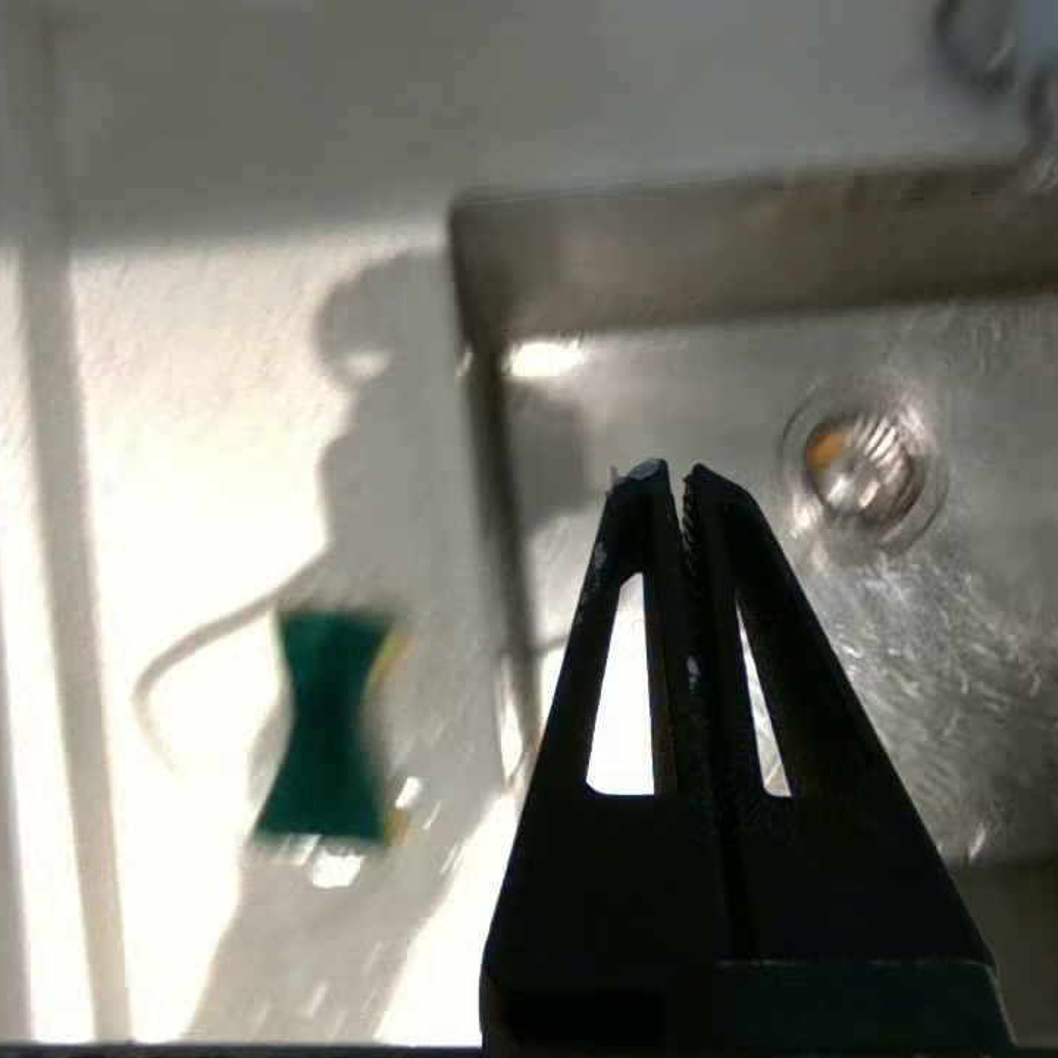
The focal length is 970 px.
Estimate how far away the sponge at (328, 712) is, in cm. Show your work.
Physical span ≈ 9.2 cm
Edges: (321, 837), (334, 609)
Span in pixels = √((334 − 321)² + (837 − 609)²) = 228 px
Distance from the camera = focal length × physical span / span in pixels = 970 × 9.2 / 228 = 39.1 cm
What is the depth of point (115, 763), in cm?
38.5
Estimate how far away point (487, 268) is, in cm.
48.4
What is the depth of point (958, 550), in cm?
58.1
